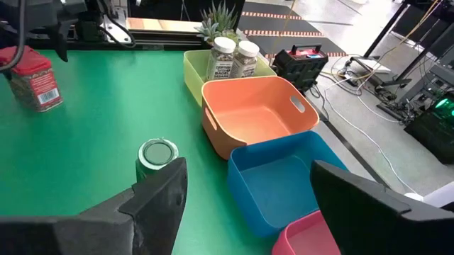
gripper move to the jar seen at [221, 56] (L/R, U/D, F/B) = left 30 mm, up 28 mm, forward 414 mm
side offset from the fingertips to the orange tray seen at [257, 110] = right 50 mm
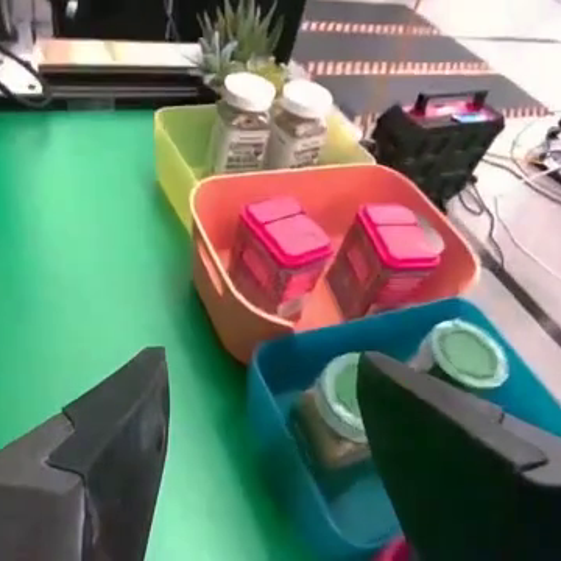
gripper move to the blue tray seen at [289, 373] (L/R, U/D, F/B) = right 34 mm, down 124 mm, forward 206 mm
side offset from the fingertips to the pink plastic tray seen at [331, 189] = right 84 mm
